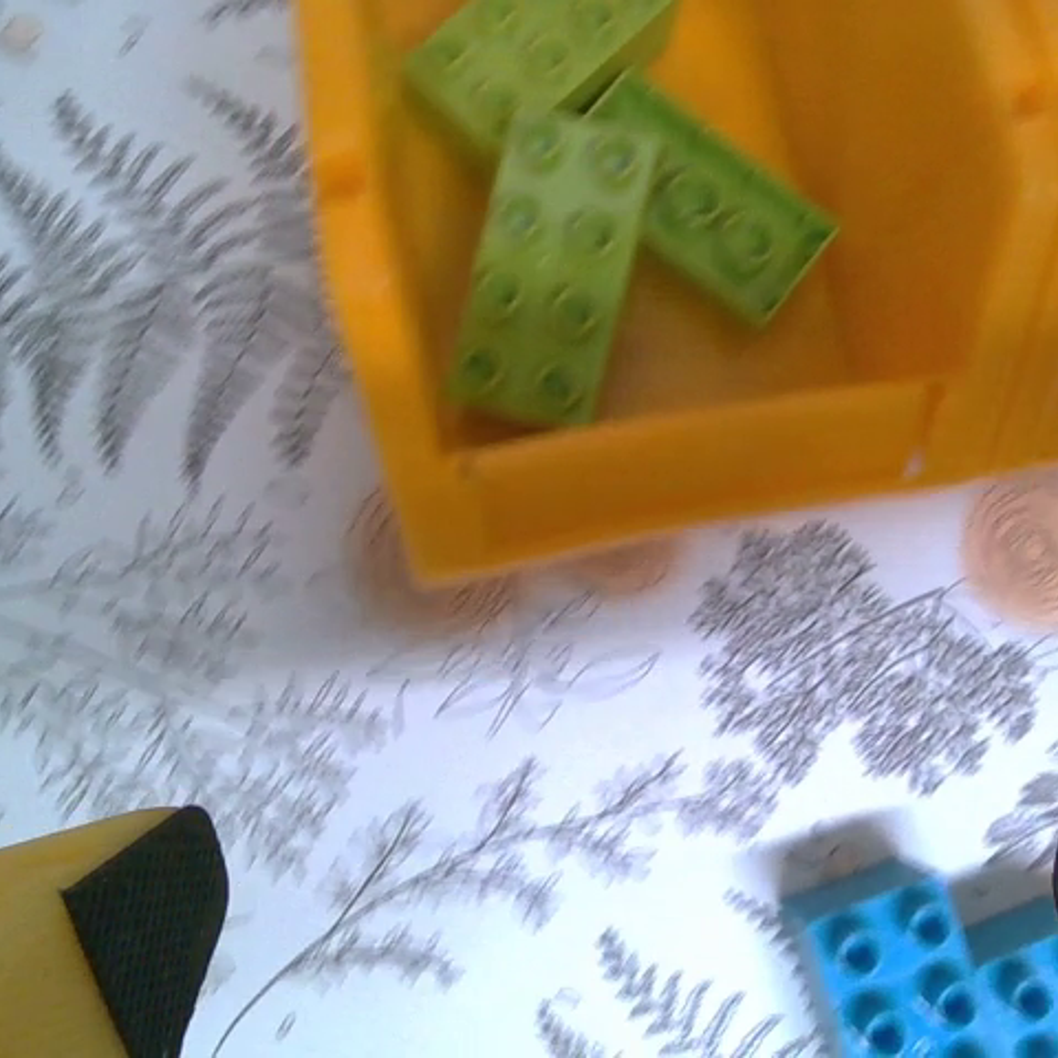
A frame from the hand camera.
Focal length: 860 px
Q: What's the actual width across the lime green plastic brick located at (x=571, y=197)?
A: 3.1cm
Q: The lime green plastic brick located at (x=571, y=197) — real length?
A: 6.4cm
